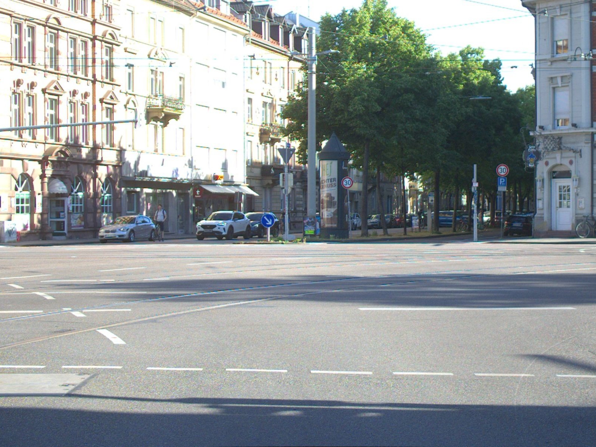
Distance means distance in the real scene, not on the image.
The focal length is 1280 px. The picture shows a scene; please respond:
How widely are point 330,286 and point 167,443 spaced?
1335 cm

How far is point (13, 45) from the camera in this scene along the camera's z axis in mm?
63633

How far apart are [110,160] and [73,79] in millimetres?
5807

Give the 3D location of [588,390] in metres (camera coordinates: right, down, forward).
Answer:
(2.30, 1.32, 10.07)

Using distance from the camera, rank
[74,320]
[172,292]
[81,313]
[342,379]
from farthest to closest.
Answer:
[172,292] > [81,313] > [74,320] > [342,379]

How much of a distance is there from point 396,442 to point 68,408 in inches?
92.8

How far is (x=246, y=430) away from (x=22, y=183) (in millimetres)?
57750

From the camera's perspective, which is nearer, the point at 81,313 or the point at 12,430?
the point at 12,430

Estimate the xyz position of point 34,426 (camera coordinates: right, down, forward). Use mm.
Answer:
(-1699, 1300, 8254)

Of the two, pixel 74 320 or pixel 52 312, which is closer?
pixel 74 320

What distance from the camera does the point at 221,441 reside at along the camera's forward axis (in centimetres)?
785

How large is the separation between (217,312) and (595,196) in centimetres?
4363

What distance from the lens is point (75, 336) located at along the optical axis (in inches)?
528

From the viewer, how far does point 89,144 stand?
7168cm

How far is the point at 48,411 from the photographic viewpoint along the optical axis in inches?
342

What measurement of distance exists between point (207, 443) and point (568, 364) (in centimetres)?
499

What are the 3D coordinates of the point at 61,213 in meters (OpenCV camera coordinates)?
(-12.88, -0.54, 69.72)

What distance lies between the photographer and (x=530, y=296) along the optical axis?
756 inches

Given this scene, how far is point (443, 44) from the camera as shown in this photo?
70982mm

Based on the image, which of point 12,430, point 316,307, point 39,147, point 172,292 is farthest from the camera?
point 39,147

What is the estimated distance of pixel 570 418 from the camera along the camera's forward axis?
352 inches

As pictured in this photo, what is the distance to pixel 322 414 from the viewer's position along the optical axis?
29.4 feet

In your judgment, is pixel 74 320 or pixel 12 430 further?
pixel 74 320
